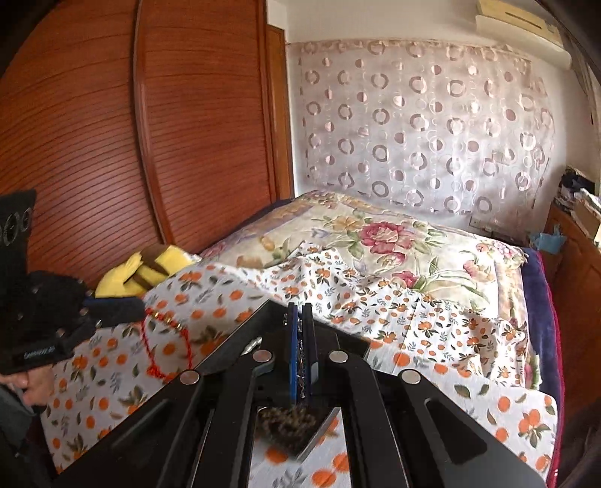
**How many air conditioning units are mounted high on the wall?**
There is one air conditioning unit on the wall.

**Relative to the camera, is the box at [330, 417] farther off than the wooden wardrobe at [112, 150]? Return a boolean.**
False

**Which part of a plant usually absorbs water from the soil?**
The roots usually absorb water from the soil.

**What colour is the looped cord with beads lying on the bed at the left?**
Red

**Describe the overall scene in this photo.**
This is a bedroom with a bed covered in flower-patterned fabrics, next to a large wooden wardrobe. A curtain with a circle pattern hangs at the back, and a dark open container lies on the bed. Black gripper parts fill the foreground.

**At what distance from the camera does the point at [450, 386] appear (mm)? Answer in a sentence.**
The camera is 187mm from the point at [450, 386].

